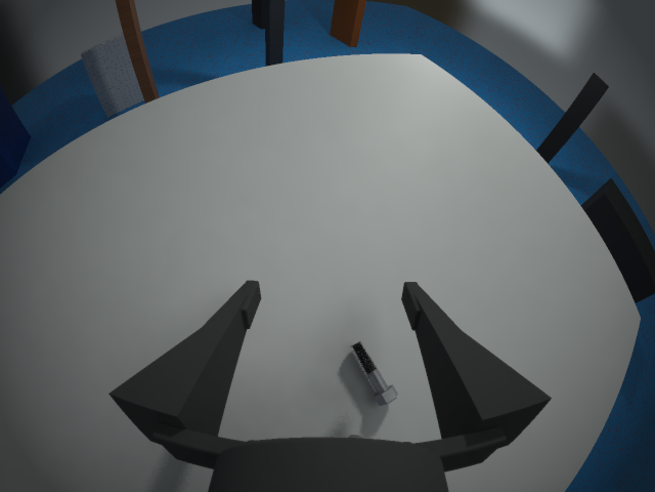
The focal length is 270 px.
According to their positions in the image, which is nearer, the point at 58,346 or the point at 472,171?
the point at 58,346

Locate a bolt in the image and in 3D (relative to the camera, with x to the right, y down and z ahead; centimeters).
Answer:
(375, 376), at (2.8, 7.8, 14.6)

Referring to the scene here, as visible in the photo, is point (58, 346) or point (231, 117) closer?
point (58, 346)

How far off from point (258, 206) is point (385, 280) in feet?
0.365

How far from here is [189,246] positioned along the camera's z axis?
7.15 inches

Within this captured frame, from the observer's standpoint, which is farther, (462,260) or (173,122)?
(173,122)

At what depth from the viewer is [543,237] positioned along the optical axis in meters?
0.231

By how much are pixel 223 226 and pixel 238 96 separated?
18.3 centimetres

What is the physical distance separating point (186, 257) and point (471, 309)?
0.217 m

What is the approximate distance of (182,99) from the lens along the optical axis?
10.51 inches

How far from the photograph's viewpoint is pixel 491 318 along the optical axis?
18.1cm

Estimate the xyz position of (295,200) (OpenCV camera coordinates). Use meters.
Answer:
(-0.026, -0.036, 0.211)

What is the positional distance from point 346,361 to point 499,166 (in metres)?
0.286

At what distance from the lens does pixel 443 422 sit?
0.252ft

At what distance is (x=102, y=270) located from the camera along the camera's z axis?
16.2 cm

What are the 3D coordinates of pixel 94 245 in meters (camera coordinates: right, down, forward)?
(-0.199, 0.000, 0.170)

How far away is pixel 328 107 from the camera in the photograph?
277 millimetres

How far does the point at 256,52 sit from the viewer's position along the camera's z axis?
69.41 inches
